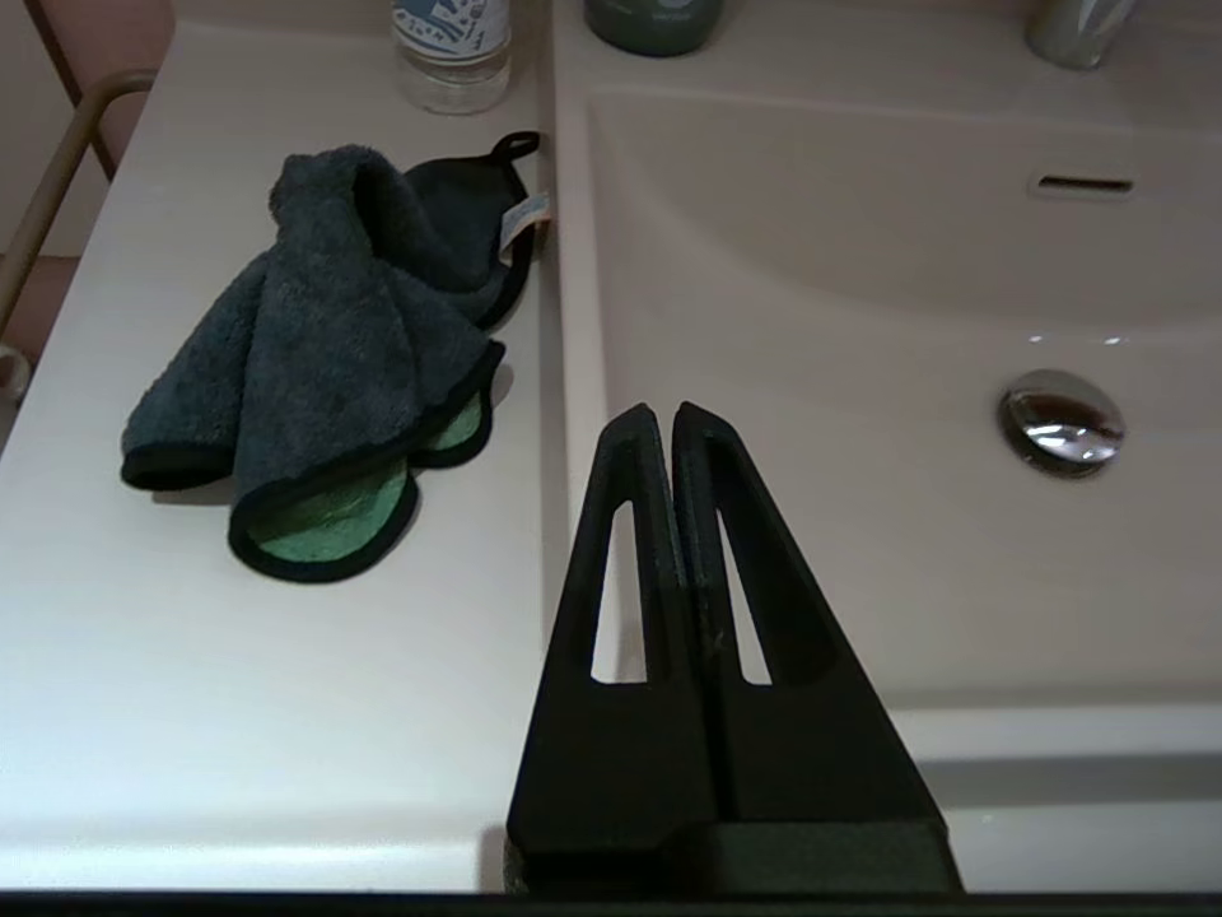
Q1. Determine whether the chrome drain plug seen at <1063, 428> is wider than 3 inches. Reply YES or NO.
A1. NO.

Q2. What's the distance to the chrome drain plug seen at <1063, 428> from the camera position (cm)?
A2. Approximately 45.2 centimetres.

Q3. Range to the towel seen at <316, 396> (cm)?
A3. I'd say 31.4 centimetres.

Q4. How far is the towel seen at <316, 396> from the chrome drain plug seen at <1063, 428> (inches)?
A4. They're about 15.3 inches apart.

